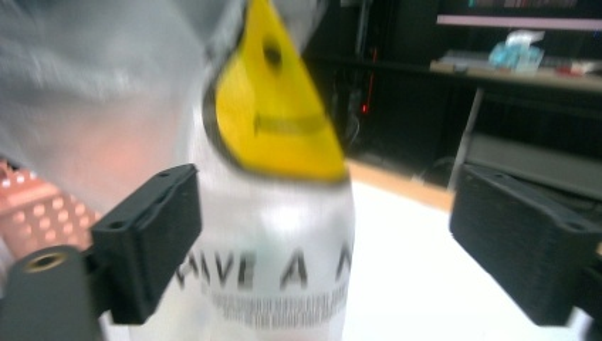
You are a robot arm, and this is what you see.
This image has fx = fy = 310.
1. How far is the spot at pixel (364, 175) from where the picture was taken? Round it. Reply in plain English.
Relative to the camera, the spot at pixel (364, 175) sits at a depth of 21 in.
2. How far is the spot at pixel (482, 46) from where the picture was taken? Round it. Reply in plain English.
Relative to the camera, the spot at pixel (482, 46) sits at a depth of 59 in.
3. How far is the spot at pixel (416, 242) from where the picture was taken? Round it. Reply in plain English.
Relative to the camera, the spot at pixel (416, 242) sits at a depth of 14 in.
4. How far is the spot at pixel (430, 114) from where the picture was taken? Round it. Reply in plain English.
Relative to the camera, the spot at pixel (430, 114) sits at a depth of 66 in.
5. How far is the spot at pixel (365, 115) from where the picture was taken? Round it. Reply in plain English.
Relative to the camera, the spot at pixel (365, 115) sits at a depth of 83 in.
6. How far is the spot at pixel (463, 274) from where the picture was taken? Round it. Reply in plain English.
Relative to the camera, the spot at pixel (463, 274) sits at a depth of 12 in.
